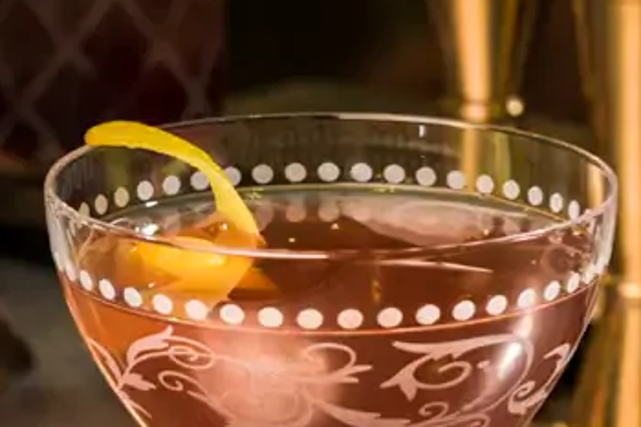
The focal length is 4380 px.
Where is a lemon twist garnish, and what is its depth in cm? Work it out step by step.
Position in the image: (189, 158)
Edge pixels: (99, 123), (260, 235)
Size in the image = √((260 - 99)² + (235 - 123)²) = 196 px
True size ≈ 3.4 cm
Distance = focal length × true size / size in the image = 4380 × 3.4 / 196 = 76.0 cm
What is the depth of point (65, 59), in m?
1.254
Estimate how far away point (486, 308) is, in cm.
72.9
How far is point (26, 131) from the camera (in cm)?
127.3
